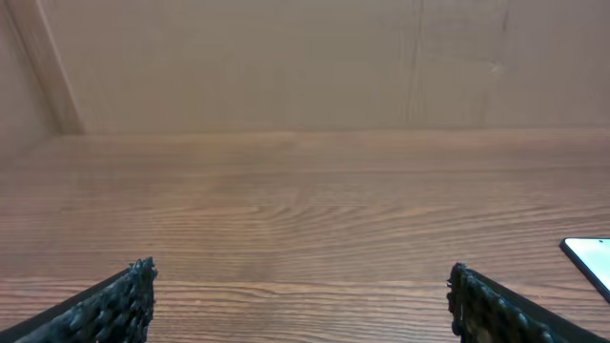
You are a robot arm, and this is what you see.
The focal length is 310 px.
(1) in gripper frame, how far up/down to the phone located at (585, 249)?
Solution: down 13.4 cm
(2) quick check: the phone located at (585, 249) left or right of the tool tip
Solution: right
